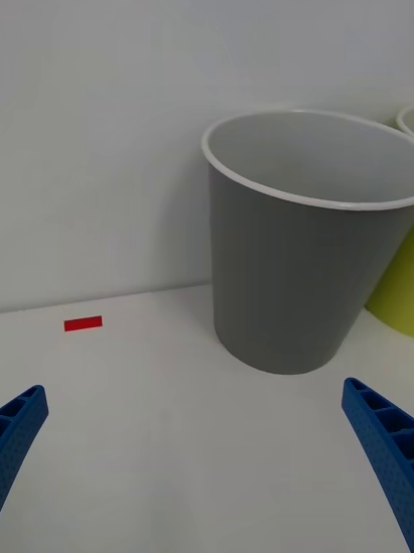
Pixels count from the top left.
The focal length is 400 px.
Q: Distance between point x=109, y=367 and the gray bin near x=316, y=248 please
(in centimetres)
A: 26.7 centimeters
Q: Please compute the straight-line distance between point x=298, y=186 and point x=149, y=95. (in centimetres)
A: 19.9 centimeters
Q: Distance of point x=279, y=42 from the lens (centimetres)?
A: 39.3 centimeters
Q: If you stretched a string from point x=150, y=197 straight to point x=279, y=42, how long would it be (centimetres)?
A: 20.9 centimeters
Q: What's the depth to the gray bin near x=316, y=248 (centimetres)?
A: 31.9 centimeters
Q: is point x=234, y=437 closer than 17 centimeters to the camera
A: No
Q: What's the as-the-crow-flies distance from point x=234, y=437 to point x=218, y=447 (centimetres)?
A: 2.0 centimeters
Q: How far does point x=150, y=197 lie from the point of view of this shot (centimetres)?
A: 46.5 centimeters
